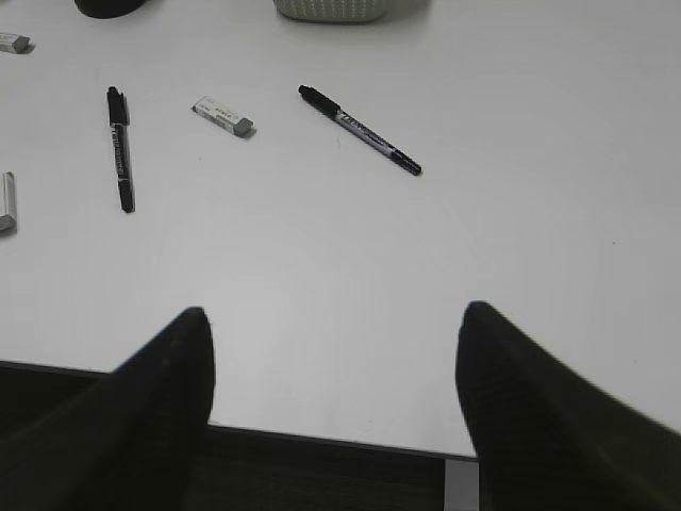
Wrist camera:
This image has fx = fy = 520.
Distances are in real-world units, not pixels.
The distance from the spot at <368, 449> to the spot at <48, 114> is 40 cm.
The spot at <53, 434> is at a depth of 7 cm.
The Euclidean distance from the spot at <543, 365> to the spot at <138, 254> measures 36 cm.
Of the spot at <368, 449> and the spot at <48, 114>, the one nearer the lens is the spot at <368, 449>.
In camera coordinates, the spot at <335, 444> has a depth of 32 cm.
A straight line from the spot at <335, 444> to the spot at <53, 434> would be 27 cm long.
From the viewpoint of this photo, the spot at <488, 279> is 37 cm away.
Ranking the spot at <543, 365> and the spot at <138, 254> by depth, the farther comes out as the spot at <138, 254>.
